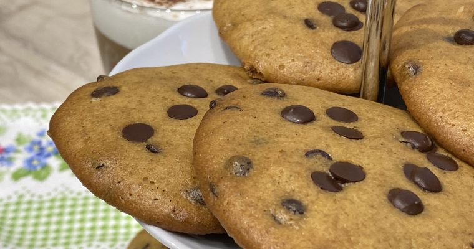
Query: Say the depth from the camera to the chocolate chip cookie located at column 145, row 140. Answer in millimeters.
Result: roughly 282 millimeters
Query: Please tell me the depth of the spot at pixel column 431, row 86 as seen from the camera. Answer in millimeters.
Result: roughly 278 millimeters
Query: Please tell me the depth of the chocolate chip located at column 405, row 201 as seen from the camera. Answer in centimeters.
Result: roughly 24.6 centimeters
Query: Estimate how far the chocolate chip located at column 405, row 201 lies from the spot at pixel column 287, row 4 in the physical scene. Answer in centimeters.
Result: roughly 11.0 centimeters
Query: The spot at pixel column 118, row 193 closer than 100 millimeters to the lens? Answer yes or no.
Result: no
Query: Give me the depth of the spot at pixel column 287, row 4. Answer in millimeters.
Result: roughly 331 millimeters
